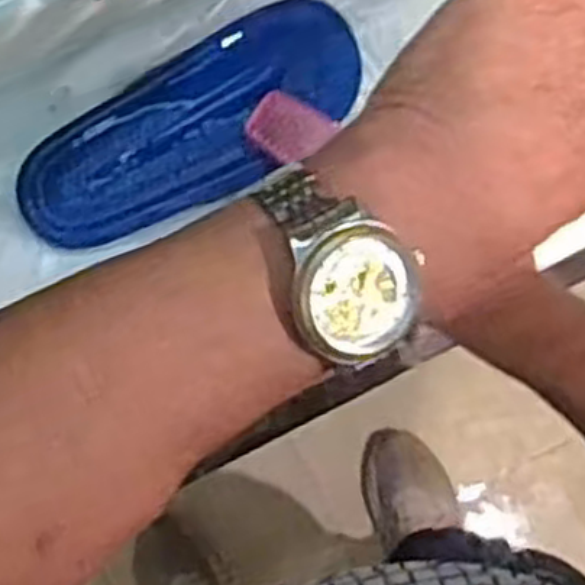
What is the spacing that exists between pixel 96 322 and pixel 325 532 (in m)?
1.17

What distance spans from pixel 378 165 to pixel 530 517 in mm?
1157

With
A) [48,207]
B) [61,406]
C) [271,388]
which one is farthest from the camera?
[48,207]

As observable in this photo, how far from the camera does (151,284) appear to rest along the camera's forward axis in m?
0.29

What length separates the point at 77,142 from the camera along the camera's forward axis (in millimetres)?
715

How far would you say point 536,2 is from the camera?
32.2 cm

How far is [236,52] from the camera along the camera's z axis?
28.92 inches

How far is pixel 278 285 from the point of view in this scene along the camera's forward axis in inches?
11.38

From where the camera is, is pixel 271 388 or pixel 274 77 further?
pixel 274 77

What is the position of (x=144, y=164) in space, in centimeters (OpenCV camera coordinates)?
(-10.6, -9.1, 71.9)

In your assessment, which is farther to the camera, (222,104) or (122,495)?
(222,104)

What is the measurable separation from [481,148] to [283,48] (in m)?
0.45

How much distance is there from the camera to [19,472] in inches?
10.26

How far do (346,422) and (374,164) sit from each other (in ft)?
3.71

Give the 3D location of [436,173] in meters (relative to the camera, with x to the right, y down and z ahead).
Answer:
(0.043, -0.036, 0.311)

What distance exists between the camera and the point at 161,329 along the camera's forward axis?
0.28m

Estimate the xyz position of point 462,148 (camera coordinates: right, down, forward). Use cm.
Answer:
(5.1, -4.4, 31.3)

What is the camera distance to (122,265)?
0.29m

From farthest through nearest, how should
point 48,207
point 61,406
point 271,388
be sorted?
point 48,207 → point 271,388 → point 61,406

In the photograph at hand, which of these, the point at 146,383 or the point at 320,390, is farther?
the point at 320,390

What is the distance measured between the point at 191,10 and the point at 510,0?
48.2cm

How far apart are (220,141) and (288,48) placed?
3.52 inches

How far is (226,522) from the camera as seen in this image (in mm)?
1382
